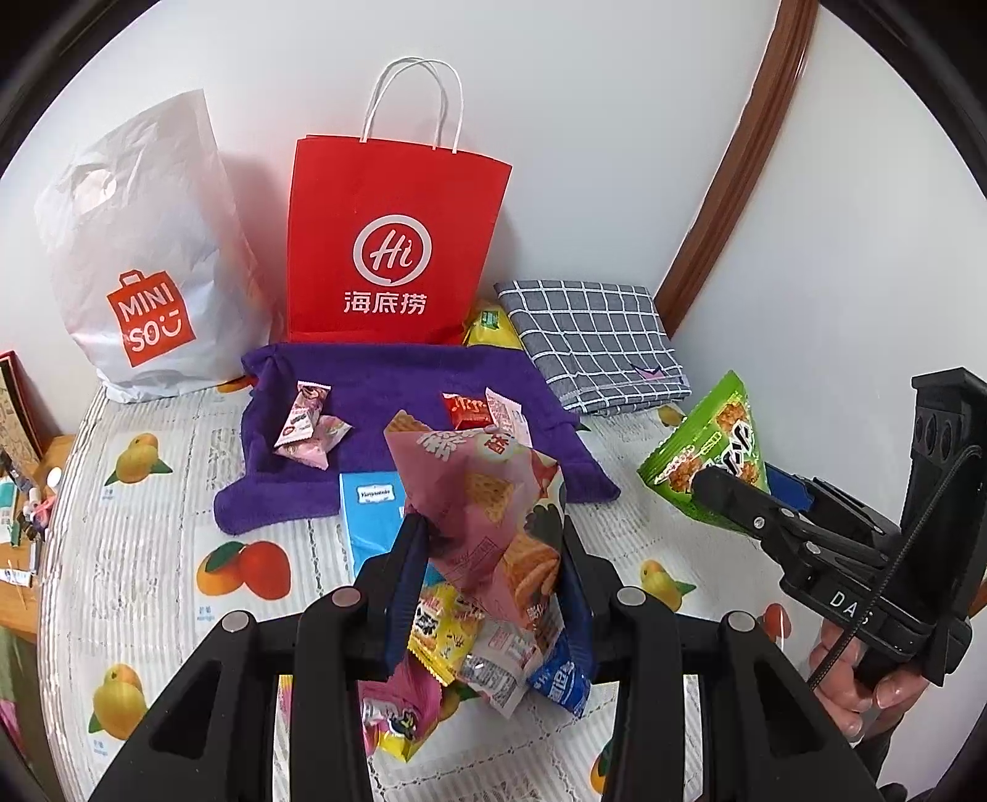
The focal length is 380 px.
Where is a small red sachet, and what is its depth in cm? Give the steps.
Pixel: (466, 412)
Edges: (448, 413), (488, 407)
Span in pixels = sqrt((488 - 448)^2 + (413 - 407)^2) = 40 px
Real span ≈ 4.5 cm
Depth = focal length * real span / span in pixels = 380 * 4.5 / 40 = 42.8 cm
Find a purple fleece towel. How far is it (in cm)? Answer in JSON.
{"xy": [383, 395], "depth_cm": 42.0}
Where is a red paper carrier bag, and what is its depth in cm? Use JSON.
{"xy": [395, 241], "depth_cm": 35.2}
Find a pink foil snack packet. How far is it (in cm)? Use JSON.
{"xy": [482, 494], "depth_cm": 10.8}
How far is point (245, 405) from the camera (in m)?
0.351
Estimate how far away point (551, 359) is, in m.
0.493
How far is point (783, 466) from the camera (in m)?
0.546
